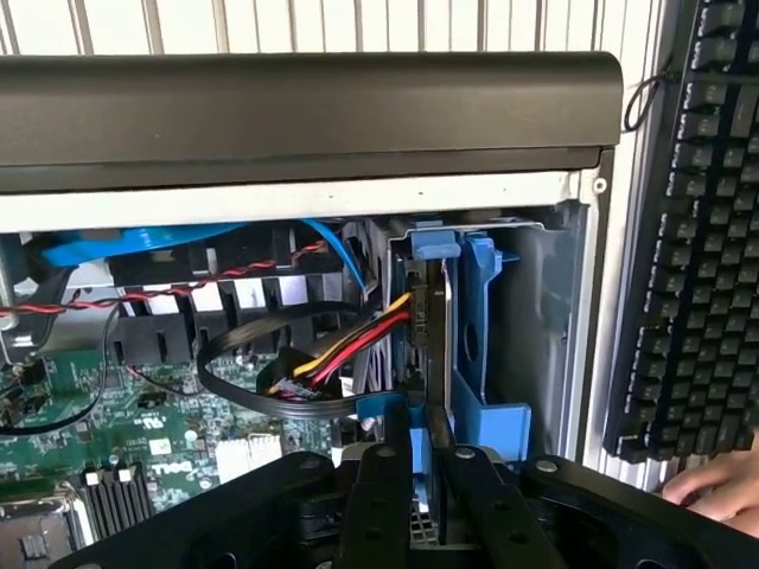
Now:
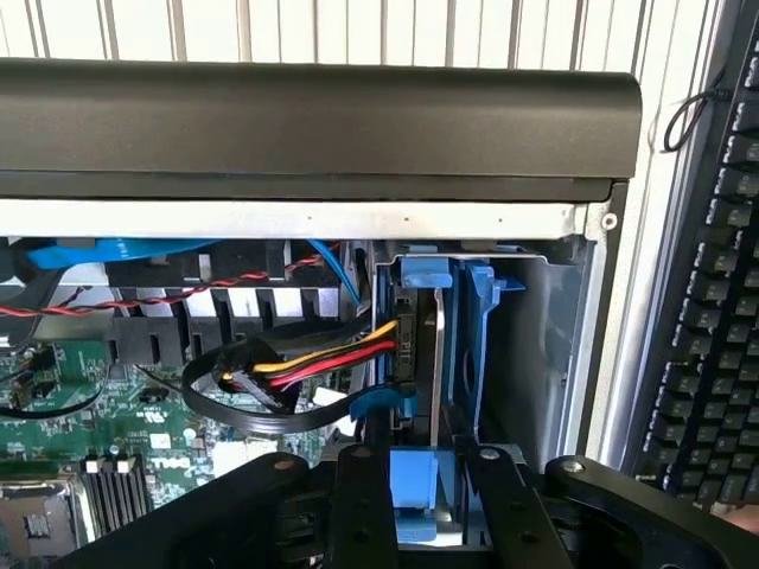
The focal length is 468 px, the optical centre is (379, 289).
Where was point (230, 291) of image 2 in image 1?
[237, 282]
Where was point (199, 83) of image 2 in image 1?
[220, 73]
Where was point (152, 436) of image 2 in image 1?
[151, 443]
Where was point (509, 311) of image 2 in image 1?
[502, 283]
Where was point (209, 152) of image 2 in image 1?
[233, 138]
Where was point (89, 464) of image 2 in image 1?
[89, 475]
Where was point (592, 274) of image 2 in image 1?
[587, 235]
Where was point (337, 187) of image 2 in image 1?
[355, 166]
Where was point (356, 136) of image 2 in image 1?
[371, 117]
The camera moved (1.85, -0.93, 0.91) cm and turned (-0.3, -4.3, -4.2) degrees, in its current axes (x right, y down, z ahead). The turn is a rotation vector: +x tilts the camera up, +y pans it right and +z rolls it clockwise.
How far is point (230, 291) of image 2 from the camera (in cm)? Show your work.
Same point in image 1: (237, 282)
Lens distortion: small
Corrected for the turn = (237, 282) rotated by (0.3, 4.3, 4.2) degrees = (275, 271)
Shift in x = 275 - 230 = 45 px
Pixels from centre = 275 - 379 = -104 px
Depth = (focal length × move right - pixels from centre × move ahead) / shift = (468 × 1.85 - (-104) × 0.91) / 45 = (865.8 - (-94.64)) / 45 = 960.44 / 45 = 21.3 cm
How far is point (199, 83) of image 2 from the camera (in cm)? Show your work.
Same point in image 1: (220, 73)
Lens distortion: small
Corrected for the turn = (220, 73) rotated by (0.3, 4.3, 4.2) degrees = (274, 65)
Shift in x = 274 - 199 = 75 px
Pixels from centre = 274 - 379 = -105 px
Depth = (focal length × move right - pixels from centre × move ahead) / shift = (468 × 1.85 - (-105) × 0.91) / 75 = (865.8 - (-95.55)) / 75 = 961.35 / 75 = 12.8 cm
